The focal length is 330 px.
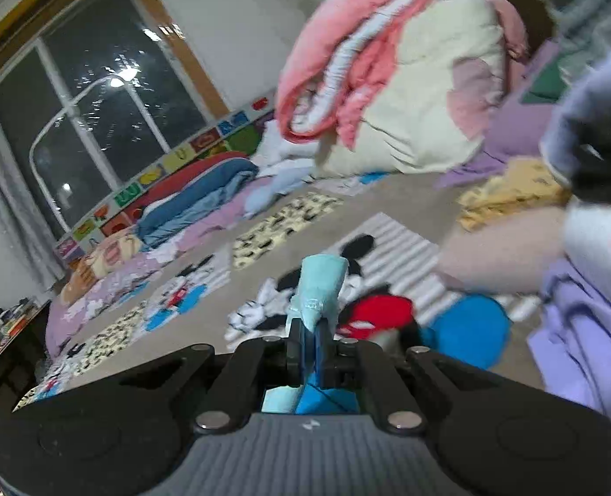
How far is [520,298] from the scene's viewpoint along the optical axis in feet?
0.722

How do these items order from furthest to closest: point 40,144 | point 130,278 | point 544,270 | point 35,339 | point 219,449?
point 35,339 > point 40,144 > point 130,278 > point 544,270 > point 219,449

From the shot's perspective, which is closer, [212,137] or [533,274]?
[533,274]

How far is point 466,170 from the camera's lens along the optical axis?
1.535 ft

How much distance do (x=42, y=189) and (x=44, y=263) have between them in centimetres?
44.4

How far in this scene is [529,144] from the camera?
0.365 m

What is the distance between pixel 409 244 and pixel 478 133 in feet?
0.850

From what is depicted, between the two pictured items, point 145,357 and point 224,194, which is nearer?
point 145,357

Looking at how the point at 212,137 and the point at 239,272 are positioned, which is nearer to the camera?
the point at 239,272

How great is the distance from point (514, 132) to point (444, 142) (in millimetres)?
133

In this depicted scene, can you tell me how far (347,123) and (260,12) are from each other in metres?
1.346

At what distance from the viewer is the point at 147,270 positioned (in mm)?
1217

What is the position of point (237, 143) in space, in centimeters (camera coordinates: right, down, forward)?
(-36.4, -55.5, 165.0)

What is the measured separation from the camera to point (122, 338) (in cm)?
72.4

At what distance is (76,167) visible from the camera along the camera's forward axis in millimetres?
1509

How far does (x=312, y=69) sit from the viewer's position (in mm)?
721

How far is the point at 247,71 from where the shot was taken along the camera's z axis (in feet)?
5.199

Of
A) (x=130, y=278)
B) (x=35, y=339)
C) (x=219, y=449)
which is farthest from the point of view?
(x=35, y=339)

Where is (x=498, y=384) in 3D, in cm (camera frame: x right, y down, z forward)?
(4.6, 3.2, 6.3)

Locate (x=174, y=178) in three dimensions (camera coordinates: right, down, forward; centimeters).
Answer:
(-67.2, -35.3, 155.6)

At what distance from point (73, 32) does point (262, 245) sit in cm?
197.0

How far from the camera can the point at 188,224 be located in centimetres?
125.8

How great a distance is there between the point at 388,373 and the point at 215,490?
0.049 metres
